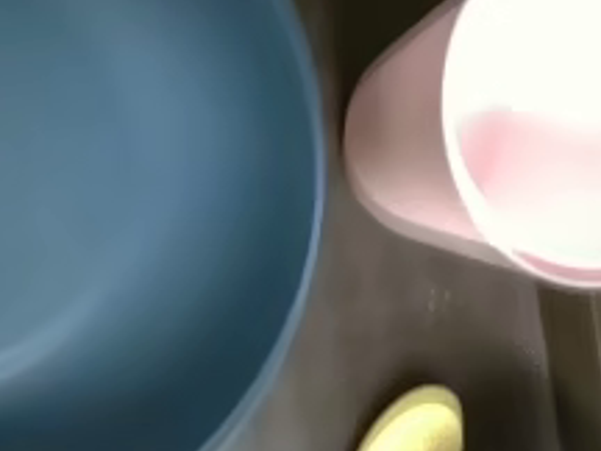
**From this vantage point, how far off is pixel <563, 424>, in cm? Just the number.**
31.1

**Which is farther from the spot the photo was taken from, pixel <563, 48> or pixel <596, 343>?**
pixel <596, 343>

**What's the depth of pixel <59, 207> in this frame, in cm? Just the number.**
25.3

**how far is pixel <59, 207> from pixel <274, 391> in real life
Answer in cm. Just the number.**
8.6

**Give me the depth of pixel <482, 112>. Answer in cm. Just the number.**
27.7

